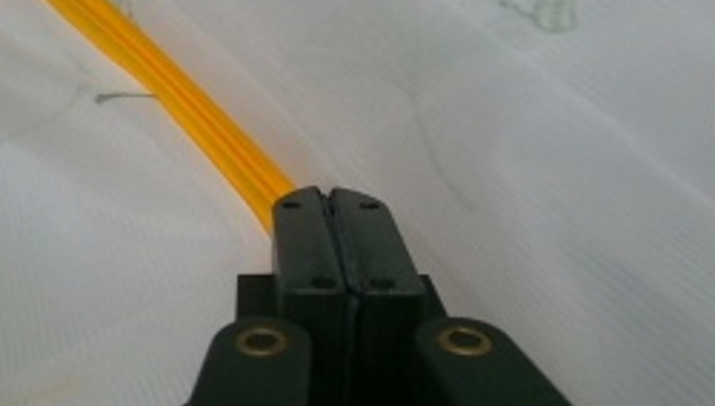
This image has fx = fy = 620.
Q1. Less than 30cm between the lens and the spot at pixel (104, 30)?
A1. Yes

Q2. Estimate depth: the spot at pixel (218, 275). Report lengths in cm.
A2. 12.3cm

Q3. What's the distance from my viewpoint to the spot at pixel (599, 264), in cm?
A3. 10.2cm

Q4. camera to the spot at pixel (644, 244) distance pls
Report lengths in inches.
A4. 4.0in

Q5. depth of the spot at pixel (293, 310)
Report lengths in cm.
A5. 7.3cm

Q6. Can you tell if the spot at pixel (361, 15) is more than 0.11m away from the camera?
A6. Yes

